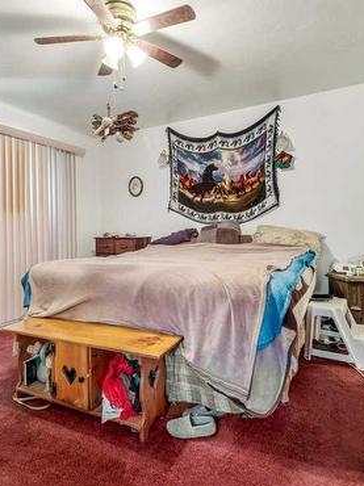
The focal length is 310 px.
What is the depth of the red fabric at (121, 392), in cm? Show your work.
Opposite edges: (118, 353), (121, 420)
Real size: about 35.2 cm
Size in pixels = sqrt((121 - 118)^2 + (420 - 353)^2) = 67 px
Depth = focal length * real size / size in pixels = 310 * 35.2 / 67 = 162.9 cm
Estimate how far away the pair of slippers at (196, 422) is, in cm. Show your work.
Opposite edges: (165, 424), (217, 424)
Real size: about 26.4 cm
Size in pixels = 217 - 165 = 52 px
Depth = focal length * real size / size in pixels = 310 * 26.4 / 52 = 157.4 cm
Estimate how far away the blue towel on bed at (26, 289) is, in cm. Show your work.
Opposite edges: (25, 272), (27, 308)
Real size: about 27.2 cm
Size in pixels = sqrt((27 - 25)^2 + (308 - 272)^2) = 36 px
Depth = focal length * real size / size in pixels = 310 * 27.2 / 36 = 234.2 cm
